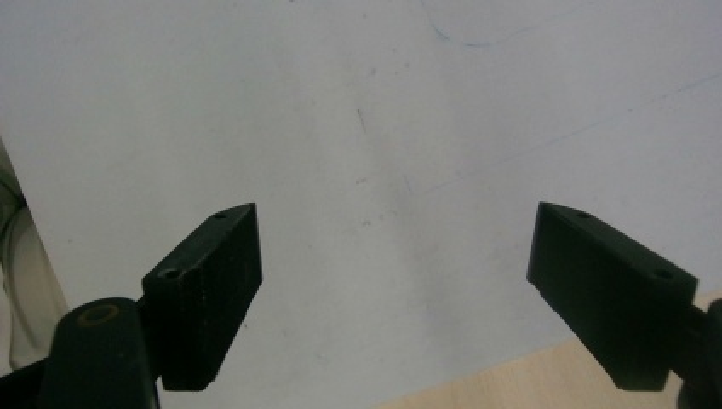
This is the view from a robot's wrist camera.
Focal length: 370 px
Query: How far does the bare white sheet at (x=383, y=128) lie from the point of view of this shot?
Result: 23.9 centimeters.
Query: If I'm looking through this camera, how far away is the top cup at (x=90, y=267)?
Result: I'd need a view that shows the top cup, and this one doesn't.
